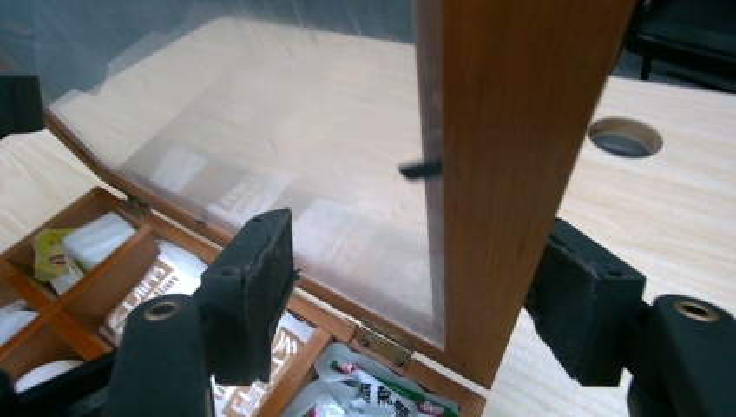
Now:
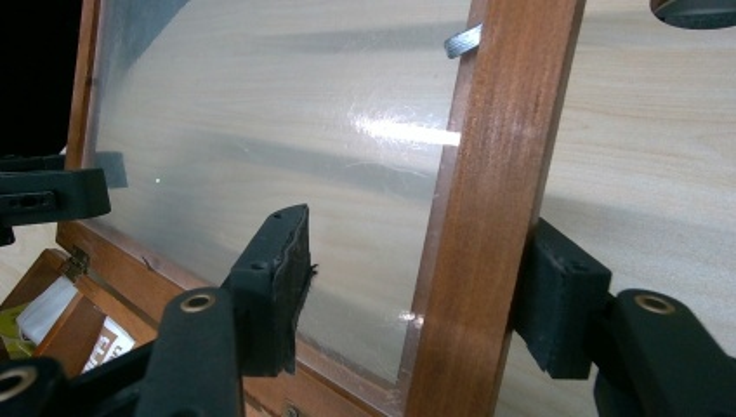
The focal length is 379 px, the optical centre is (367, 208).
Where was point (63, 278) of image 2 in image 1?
[113, 214]
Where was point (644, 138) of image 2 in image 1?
[580, 209]
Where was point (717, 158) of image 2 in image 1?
[618, 229]
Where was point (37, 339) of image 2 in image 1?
[89, 260]
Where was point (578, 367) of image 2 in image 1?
on the gripper
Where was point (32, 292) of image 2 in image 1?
[74, 221]
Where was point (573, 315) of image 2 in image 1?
on the gripper
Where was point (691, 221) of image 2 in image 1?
hidden
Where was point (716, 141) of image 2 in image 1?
[618, 219]
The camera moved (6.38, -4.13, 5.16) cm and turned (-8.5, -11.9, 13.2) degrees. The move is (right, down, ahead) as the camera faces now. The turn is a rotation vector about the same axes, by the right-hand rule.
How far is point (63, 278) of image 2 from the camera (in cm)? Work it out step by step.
In image 1: (113, 214)
Lens distortion: small
With the camera's turn undone = (113, 214) rotated by (8.5, 11.9, -13.2) degrees = (215, 204)
Disparity in x = 215 − 63 = 152 px
Pixels from centre = 215 − 367 = -152 px
Depth = (focal length × move right − pixels from centre × move ahead) ÷ disparity = (379 × 6.38 − (-152) × 5.16) ÷ 152 = (2418.02 − (-784.32)) ÷ 152 = 3202.34 ÷ 152 = 21.1 cm
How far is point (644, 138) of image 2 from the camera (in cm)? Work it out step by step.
In image 1: (580, 209)
Lens distortion: small
With the camera's turn undone = (580, 209) rotated by (8.5, 11.9, -13.2) degrees = (691, 80)
Disparity in y = 80 − 138 = -58 px
Pixels from centre = 80 − 208 = -128 px
Depth = (focal length × move down − pixels from centre × move ahead) ÷ disparity = (379 × (-4.13) − (-128) × 5.16) ÷ (-58) = (-1565.27 − (-660.48)) ÷ (-58) = -904.79 ÷ (-58) = 15.6 cm
